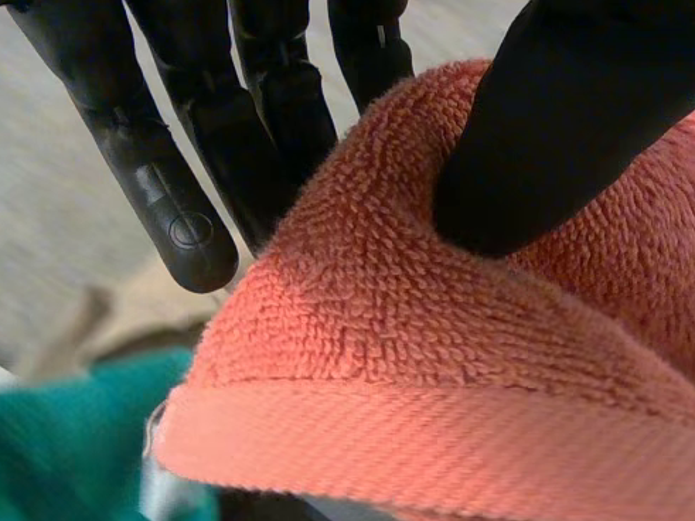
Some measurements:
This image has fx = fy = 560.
Between pixel column 234, row 496 and pixel column 47, row 262, the more distant from the lens is pixel column 47, row 262.
The z-distance from the camera to pixel column 119, row 391 is 28.7 cm.
Looking at pixel column 44, row 354 and pixel column 75, row 275, the one further back is pixel column 75, row 275.
Relative to the camera, pixel column 101, row 501 sits at a depth of 25.7 cm.
